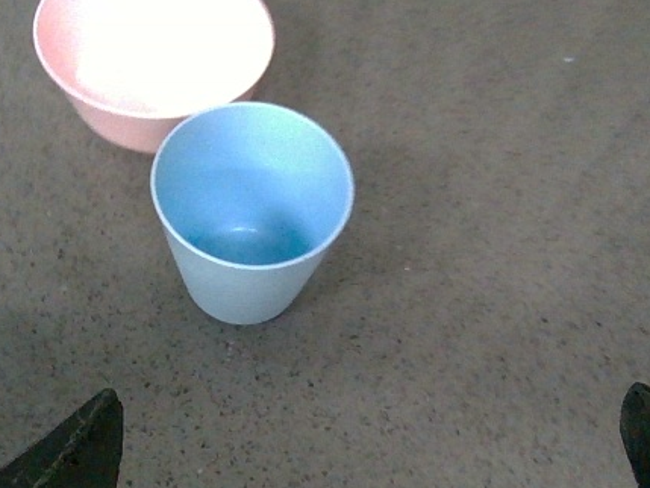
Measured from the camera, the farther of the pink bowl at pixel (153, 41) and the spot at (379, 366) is the pink bowl at pixel (153, 41).
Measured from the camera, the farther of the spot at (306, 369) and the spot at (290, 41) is the spot at (290, 41).
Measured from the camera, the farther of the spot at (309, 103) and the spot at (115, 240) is the spot at (309, 103).
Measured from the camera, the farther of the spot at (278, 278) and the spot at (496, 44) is the spot at (496, 44).
